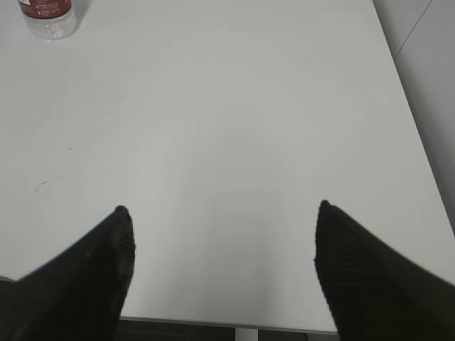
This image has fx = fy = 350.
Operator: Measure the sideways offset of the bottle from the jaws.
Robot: 215mm left.
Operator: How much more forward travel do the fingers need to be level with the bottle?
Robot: Roughly 390mm ahead of the tips.
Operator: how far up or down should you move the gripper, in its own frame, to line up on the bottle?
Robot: 48mm up relative to the gripper axis.
